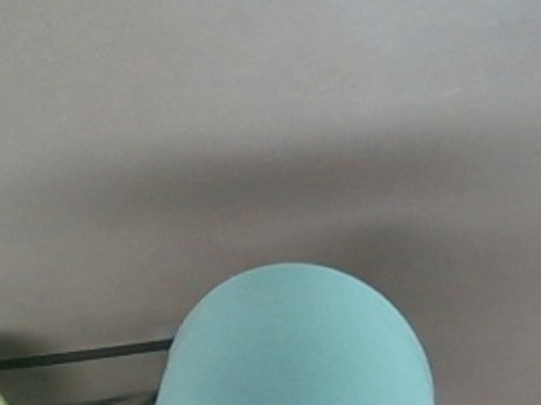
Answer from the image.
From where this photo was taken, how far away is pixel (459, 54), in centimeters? 37.5 centimeters
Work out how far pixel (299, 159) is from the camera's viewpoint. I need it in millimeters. 392 millimeters
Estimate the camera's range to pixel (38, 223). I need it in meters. 0.413 meters
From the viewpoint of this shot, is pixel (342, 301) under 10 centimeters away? no
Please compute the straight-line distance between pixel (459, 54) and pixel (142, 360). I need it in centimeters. 21.9 centimeters
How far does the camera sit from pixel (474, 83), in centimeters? 37.6 centimeters
